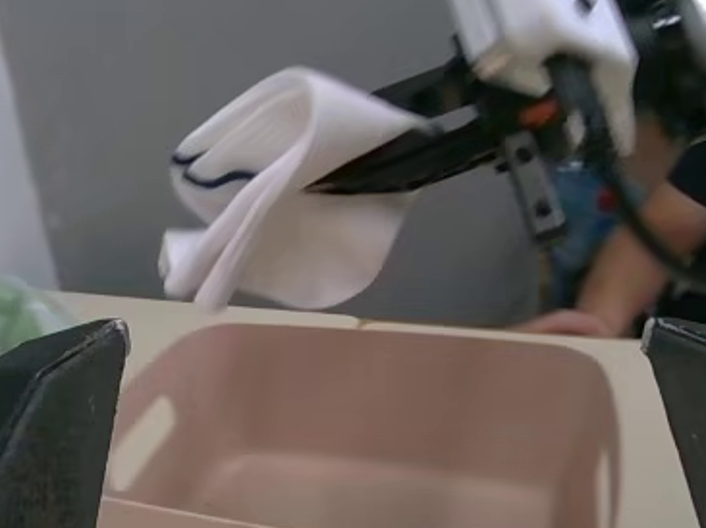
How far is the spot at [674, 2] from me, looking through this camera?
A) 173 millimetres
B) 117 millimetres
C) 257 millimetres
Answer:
C
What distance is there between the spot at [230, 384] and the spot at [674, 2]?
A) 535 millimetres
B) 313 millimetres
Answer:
B
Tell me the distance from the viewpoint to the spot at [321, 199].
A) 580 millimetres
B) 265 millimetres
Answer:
B
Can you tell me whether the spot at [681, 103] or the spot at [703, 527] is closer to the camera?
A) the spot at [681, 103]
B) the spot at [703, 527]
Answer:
B
